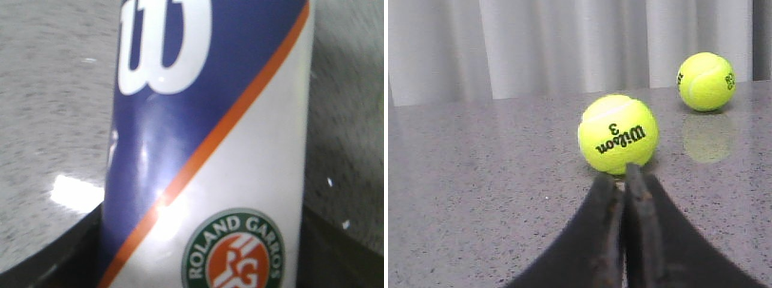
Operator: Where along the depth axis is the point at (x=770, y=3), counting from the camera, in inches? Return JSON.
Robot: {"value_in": 24}
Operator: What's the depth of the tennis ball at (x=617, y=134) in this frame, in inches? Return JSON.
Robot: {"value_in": 15}
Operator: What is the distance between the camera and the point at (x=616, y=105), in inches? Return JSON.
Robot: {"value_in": 15}
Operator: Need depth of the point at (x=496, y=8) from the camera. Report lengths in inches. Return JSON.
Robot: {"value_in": 25}
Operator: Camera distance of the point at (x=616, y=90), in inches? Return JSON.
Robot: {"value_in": 27}
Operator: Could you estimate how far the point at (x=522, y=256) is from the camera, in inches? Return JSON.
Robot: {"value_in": 12}
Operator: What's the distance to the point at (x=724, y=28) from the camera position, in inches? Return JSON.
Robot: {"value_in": 25}
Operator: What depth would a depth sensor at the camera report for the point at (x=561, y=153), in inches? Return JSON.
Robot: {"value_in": 18}
